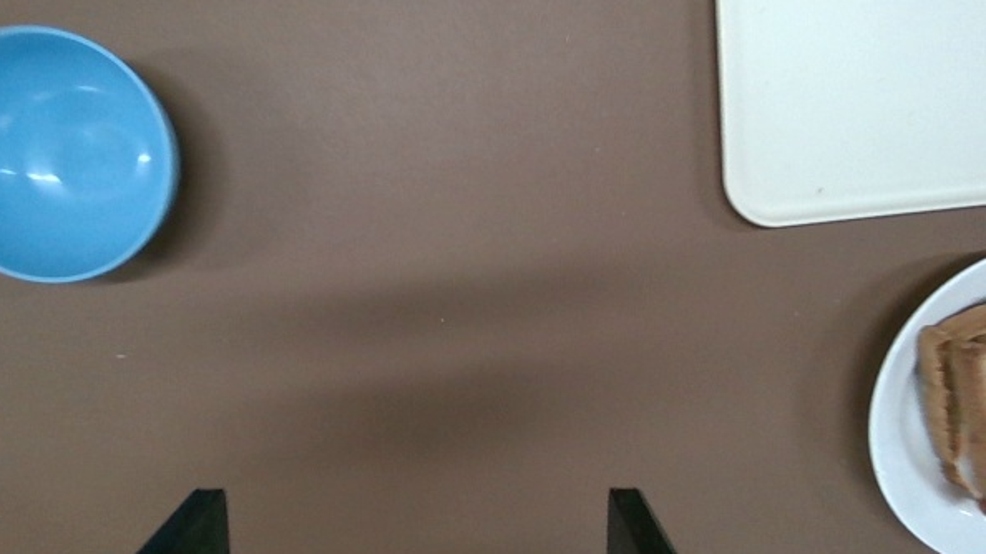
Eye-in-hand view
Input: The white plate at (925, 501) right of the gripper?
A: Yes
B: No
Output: A
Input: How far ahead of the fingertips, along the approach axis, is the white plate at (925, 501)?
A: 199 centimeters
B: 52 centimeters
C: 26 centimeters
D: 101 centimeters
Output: C
